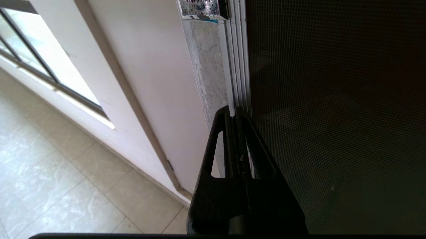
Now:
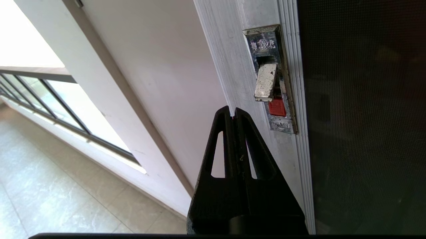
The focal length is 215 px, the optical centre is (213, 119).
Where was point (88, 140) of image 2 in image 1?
[55, 89]
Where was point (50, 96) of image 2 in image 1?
[10, 32]
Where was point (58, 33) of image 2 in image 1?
out of view
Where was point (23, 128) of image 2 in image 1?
out of view
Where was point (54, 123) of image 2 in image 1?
[18, 67]
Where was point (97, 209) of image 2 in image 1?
[61, 162]
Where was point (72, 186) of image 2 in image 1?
[36, 137]
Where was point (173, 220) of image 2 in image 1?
[140, 180]
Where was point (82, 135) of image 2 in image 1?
[49, 83]
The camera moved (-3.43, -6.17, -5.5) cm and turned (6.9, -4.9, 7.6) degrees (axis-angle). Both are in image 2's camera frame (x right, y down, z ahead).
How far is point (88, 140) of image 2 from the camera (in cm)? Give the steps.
In image 1: (55, 89)
Lens distortion: small
Without the rotation = (55, 89) rotated by (-6.9, 4.9, -7.6) degrees = (81, 135)
Parallax in x = 81 - 88 = -7 px, too small to triangulate
Depth by eye: about 204.6 cm
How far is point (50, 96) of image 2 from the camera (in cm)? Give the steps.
In image 1: (10, 32)
Lens distortion: small
Without the rotation = (10, 32) rotated by (-6.9, 4.9, -7.6) degrees = (41, 89)
Parallax in x = 41 - 50 = -9 px, too small to triangulate
Depth by eye: about 199.7 cm
